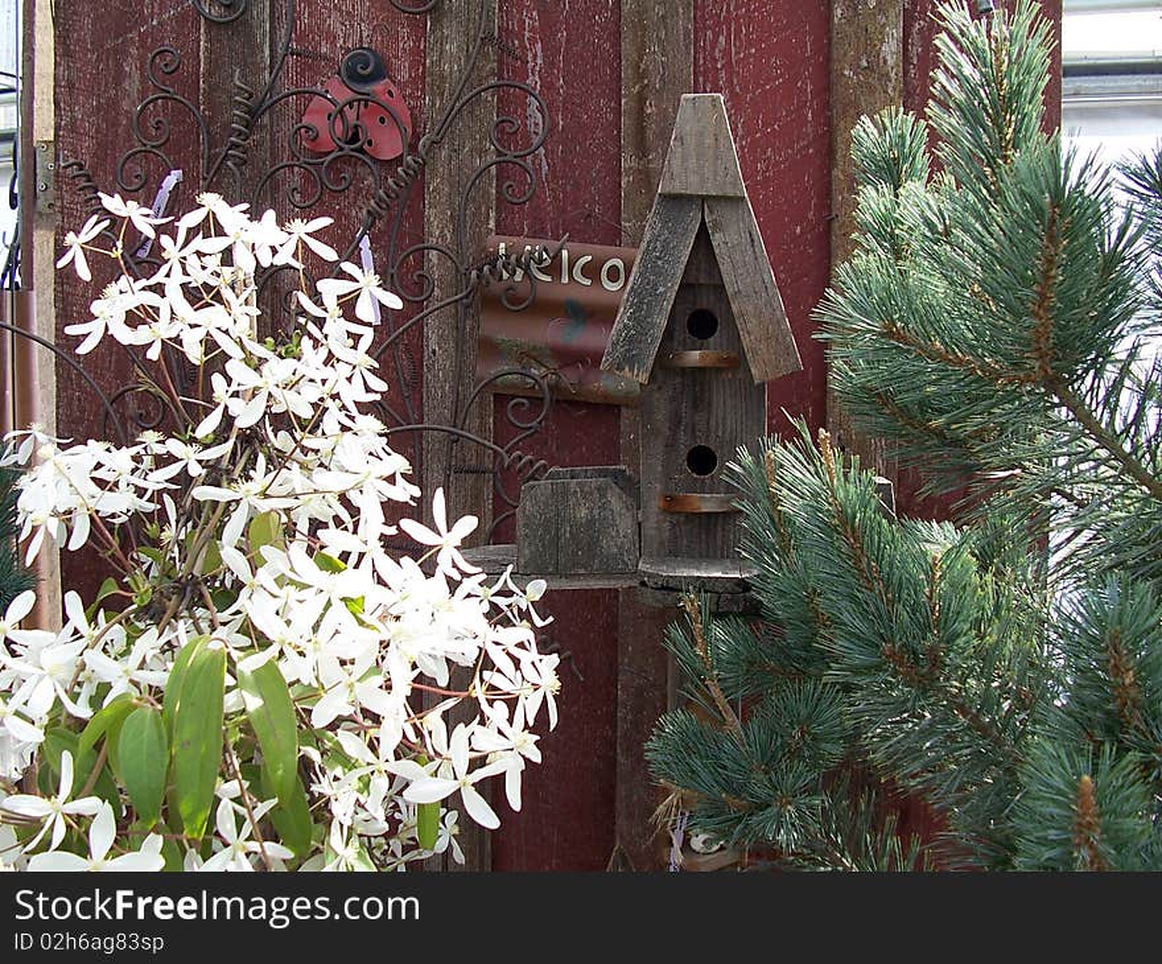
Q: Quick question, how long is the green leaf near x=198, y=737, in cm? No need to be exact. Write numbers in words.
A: twelve centimetres
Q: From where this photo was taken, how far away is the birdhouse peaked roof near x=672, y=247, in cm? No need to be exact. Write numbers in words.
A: one hundred forty-one centimetres
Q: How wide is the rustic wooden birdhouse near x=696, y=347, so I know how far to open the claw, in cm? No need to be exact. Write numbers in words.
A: sixteen centimetres
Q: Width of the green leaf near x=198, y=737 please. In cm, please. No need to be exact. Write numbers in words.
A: three centimetres
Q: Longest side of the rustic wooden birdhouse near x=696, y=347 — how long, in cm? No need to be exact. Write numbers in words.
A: forty-one centimetres
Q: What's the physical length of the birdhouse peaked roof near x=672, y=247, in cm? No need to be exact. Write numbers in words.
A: twenty-four centimetres
